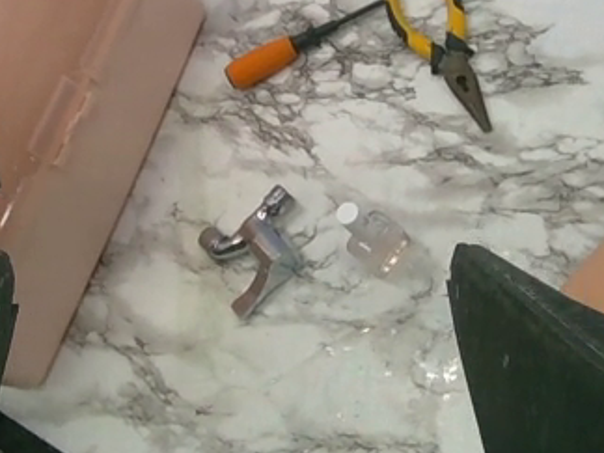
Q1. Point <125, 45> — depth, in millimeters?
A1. Approximately 615 millimeters.

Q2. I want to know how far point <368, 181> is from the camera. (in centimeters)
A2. It's roughly 54.9 centimeters from the lens.

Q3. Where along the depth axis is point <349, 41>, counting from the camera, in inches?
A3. It's about 24.3 inches away.

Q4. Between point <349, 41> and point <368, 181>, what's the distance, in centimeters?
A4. It comes to 14.1 centimeters.

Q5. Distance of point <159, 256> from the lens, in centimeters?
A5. It's roughly 61.7 centimeters from the lens.

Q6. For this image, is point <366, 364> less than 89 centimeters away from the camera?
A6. Yes.

